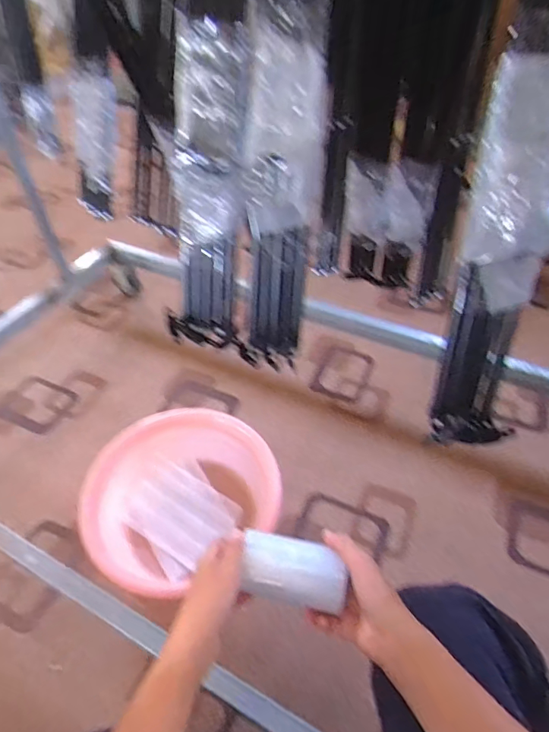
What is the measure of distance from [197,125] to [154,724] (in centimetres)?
44.8

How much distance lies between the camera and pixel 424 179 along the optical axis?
55.3 centimetres

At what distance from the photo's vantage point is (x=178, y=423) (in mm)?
986

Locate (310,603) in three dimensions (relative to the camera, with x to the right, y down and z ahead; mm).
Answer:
(34, 220, 434)

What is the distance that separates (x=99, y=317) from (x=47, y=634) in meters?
0.826

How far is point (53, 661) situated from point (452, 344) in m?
0.847

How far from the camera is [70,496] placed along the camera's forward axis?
3.227 feet

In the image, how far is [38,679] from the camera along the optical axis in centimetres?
76.4

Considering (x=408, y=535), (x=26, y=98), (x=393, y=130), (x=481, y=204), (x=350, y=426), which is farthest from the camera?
(x=26, y=98)

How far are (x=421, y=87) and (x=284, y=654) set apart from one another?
0.837 metres

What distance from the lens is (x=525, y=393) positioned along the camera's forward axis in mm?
1066

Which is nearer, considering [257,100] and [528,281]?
[528,281]

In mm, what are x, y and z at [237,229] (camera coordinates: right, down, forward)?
(-32, -119, 395)

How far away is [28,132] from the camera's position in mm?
2185

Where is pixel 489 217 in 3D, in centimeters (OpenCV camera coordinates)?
(13.2, -9.2, 28.2)

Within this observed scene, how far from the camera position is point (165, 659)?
35.1cm

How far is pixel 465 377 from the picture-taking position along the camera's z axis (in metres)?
0.352

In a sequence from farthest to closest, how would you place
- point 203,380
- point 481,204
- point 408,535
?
point 203,380 > point 408,535 > point 481,204

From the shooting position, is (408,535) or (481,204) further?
(408,535)

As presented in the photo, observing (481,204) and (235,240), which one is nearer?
(481,204)

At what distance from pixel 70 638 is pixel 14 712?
0.384 feet

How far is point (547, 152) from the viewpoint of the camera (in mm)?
271

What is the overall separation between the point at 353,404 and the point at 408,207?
0.591 meters
